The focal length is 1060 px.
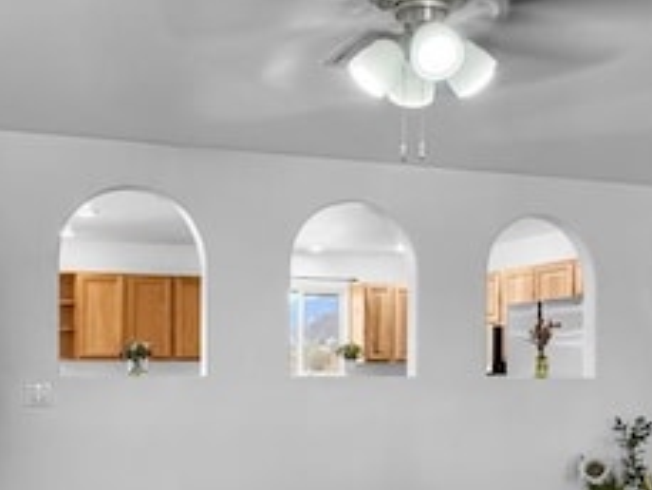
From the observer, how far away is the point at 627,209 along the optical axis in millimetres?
6240

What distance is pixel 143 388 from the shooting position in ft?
17.3

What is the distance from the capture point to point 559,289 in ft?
26.3

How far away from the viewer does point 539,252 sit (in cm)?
890

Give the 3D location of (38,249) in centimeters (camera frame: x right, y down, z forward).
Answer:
(-134, 4, 518)

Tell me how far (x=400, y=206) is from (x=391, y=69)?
8.98ft

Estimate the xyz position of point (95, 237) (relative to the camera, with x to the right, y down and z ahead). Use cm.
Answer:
(-196, -3, 944)

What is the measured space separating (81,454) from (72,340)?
159 inches

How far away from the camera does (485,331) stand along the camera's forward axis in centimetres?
593

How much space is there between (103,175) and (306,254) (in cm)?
453

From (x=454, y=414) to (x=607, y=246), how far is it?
1391 mm

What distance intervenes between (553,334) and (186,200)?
3071 mm

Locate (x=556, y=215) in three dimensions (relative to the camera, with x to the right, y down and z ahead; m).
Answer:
(1.34, -0.17, 6.10)

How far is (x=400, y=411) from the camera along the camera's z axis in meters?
5.70

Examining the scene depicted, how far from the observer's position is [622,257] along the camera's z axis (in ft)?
20.4

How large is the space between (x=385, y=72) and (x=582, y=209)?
131 inches

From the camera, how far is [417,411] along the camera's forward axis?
5726 mm

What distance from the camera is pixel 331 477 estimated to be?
553 cm
